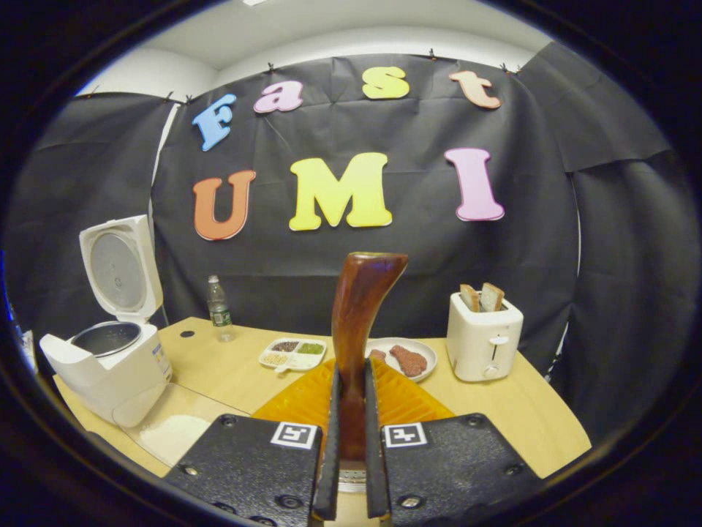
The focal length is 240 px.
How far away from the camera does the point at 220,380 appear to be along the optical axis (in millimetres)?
413

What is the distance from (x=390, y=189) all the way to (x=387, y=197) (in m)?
0.035

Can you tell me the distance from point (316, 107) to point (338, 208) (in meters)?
0.536

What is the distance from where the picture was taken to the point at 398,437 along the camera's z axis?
0.180 feet

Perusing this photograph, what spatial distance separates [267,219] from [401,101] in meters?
0.766

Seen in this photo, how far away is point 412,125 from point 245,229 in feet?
2.549

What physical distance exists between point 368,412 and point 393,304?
683 mm

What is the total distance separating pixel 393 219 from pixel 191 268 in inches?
33.74

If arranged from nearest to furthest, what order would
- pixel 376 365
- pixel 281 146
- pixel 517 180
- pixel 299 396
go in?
pixel 299 396
pixel 376 365
pixel 517 180
pixel 281 146

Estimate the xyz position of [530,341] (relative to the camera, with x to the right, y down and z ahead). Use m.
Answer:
(0.694, 0.337, 0.657)

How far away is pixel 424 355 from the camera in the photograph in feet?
1.655

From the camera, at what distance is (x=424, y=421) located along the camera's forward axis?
6.9cm

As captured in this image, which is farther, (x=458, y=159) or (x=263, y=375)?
(x=458, y=159)

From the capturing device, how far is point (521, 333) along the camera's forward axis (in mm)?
664

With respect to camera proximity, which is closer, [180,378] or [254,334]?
[180,378]

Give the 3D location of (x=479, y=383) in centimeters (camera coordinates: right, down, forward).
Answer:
(26.3, 27.7, 36.5)

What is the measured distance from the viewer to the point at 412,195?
0.718 m

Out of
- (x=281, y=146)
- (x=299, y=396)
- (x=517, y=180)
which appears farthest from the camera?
(x=281, y=146)

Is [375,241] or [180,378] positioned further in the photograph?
[375,241]

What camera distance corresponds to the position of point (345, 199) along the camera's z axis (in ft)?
2.533

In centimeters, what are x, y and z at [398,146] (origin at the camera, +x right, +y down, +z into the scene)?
(16.8, -47.7, 73.0)

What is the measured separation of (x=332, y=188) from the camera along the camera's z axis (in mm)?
779

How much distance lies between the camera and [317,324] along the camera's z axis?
2.670 ft
